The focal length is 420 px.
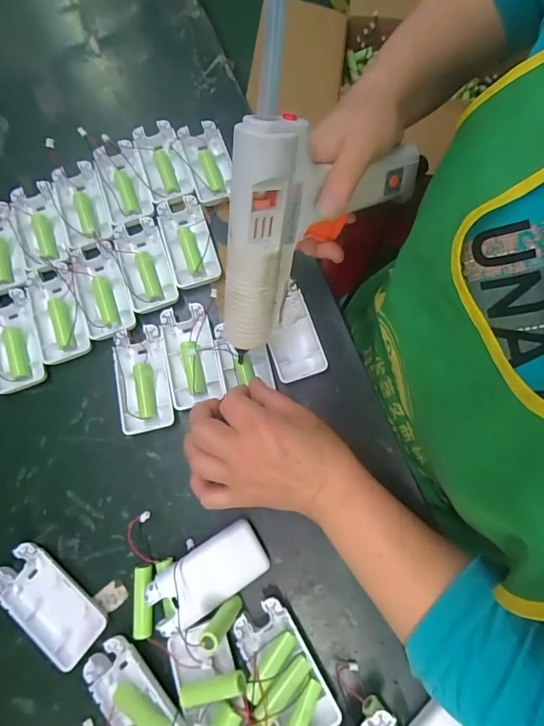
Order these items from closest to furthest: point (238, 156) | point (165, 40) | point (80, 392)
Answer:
point (238, 156) < point (80, 392) < point (165, 40)

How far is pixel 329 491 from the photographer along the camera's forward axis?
1.020 feet

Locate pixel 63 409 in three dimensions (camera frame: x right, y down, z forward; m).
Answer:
(-0.190, 0.041, 0.394)

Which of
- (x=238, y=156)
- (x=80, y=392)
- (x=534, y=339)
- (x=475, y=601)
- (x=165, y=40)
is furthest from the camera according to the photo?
(x=165, y=40)

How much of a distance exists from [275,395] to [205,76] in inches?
15.35

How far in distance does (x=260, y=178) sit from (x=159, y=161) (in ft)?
0.82

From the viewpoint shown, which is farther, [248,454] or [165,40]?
[165,40]

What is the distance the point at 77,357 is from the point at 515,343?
0.36m

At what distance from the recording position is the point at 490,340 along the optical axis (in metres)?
0.22

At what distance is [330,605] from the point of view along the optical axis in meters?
0.35

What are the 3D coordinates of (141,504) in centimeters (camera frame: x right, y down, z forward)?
(-11.2, 12.0, 37.6)

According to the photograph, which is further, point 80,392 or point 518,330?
point 80,392

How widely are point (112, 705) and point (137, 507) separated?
13.7cm

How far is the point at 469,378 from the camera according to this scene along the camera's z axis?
0.776 ft

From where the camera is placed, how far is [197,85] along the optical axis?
1.554 feet

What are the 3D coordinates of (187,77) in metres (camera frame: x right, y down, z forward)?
(-0.100, -0.341, 0.479)

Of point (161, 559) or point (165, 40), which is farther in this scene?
point (165, 40)

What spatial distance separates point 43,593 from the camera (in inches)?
14.28

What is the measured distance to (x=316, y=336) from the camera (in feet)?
1.26

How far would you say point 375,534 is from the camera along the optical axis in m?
0.30

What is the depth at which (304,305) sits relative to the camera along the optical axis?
39.1cm

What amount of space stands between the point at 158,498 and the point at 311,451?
0.499 feet

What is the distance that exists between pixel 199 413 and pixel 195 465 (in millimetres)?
38
